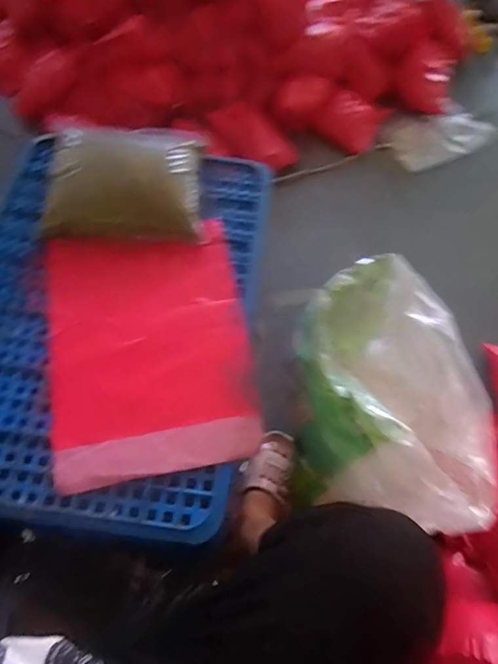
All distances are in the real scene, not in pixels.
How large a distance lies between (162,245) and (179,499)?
34.7 cm

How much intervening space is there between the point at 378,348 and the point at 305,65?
2.830ft

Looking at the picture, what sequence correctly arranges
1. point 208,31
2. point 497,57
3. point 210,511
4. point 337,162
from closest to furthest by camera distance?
point 210,511
point 208,31
point 337,162
point 497,57

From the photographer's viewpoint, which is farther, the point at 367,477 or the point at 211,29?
the point at 211,29

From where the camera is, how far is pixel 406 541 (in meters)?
0.41

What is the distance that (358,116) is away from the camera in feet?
4.07

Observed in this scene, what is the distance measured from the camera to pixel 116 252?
651mm

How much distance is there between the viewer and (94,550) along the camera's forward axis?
0.76m

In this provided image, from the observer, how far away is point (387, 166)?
1227 mm

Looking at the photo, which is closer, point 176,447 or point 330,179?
point 176,447

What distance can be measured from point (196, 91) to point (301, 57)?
285 millimetres

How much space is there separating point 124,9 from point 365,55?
64.3cm

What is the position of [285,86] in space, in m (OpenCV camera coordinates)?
(0.092, -0.620, 1.156)

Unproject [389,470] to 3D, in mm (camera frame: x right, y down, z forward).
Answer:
(160, 158, 523)

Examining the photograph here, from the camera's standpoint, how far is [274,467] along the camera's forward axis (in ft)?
2.51

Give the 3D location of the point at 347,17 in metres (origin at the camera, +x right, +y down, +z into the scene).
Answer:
(0.269, -0.858, 1.247)

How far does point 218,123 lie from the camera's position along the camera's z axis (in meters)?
1.07

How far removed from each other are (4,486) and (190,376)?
0.24 meters

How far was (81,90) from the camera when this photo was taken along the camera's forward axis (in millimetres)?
1083

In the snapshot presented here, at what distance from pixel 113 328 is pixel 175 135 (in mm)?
335

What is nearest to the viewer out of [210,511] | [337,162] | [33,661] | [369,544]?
[33,661]

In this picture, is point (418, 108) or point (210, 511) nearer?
point (210, 511)

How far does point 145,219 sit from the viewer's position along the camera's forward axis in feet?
2.17
